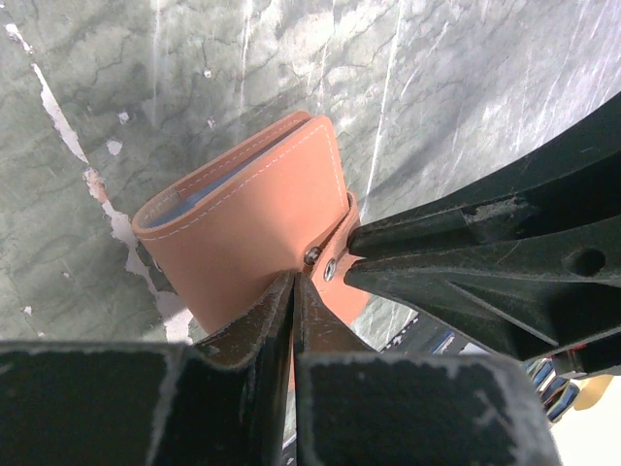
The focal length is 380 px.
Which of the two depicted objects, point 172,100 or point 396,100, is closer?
point 172,100

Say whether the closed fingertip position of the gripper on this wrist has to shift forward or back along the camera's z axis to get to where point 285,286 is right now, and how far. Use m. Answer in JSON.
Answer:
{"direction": "back", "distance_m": 0.026}

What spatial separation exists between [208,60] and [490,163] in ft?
0.765

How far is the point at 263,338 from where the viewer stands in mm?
83

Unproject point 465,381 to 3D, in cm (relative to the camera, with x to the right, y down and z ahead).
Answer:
(1.3, 1.2, 3.2)

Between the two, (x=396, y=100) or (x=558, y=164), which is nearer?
(x=558, y=164)

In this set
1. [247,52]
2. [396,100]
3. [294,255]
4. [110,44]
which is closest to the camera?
[110,44]

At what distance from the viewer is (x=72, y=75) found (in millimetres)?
94

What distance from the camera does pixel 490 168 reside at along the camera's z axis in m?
0.283

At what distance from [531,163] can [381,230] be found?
0.058 meters

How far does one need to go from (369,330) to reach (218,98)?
0.581 ft

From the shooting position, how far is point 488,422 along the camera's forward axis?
0.030 meters

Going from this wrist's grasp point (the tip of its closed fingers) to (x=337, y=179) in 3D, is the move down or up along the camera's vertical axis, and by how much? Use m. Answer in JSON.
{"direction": "up", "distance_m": 0.041}

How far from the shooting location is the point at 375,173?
19.1 centimetres

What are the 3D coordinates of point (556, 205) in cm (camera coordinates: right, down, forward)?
(8.5, -1.0, 12.9)

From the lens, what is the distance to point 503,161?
29.5 centimetres

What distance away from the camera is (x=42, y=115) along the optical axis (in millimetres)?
93

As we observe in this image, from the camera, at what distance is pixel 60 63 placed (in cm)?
9.2

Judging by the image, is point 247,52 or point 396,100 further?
point 396,100

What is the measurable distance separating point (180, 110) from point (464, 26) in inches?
6.36

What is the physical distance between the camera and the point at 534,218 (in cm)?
13.5

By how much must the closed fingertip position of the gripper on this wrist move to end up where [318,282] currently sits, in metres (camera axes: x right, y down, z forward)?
(0.002, 0.000, 0.008)

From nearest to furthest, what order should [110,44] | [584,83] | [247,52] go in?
[110,44] → [247,52] → [584,83]

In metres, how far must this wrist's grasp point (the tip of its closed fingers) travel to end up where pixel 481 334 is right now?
0.072

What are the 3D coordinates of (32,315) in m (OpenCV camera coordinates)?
(-0.079, 0.023, 0.108)

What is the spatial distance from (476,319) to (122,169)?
0.141 meters
